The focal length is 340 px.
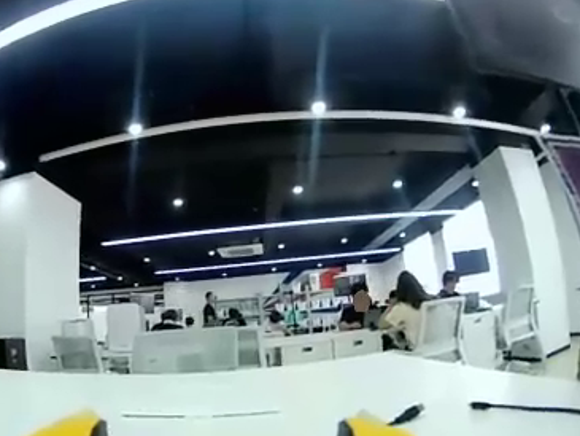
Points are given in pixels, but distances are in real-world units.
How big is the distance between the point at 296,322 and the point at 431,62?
4.092 meters

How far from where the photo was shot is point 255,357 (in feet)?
7.324

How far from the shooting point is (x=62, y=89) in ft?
7.484

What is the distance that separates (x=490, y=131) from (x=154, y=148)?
4.261 meters

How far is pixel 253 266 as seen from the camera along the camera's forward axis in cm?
533.0

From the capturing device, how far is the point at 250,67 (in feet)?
8.774

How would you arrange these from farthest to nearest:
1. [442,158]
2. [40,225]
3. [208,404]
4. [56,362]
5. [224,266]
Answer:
1. [224,266]
2. [442,158]
3. [40,225]
4. [56,362]
5. [208,404]

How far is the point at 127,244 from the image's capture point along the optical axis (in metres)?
5.086

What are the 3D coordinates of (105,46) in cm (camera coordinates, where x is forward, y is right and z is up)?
(205.6, -131.6, 138.7)

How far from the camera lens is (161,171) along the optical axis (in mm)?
3942

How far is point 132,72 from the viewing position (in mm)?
2394

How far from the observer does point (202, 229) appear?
5217 mm

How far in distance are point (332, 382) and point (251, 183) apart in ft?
13.265

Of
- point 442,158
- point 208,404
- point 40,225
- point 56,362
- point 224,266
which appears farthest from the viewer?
point 224,266

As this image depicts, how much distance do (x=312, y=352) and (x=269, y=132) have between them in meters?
2.344

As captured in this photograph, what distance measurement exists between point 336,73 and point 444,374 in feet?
9.197

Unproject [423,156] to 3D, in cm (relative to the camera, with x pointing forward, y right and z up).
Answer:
(449.2, 193.5, 90.2)

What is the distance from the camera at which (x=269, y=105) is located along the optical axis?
320.4 cm

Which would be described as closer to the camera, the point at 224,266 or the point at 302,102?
the point at 302,102

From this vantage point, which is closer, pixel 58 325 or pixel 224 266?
pixel 58 325

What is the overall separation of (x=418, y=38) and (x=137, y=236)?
4882 millimetres

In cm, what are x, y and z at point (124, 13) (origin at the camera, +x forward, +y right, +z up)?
(184.1, -105.2, 150.8)

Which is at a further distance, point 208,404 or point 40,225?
point 40,225
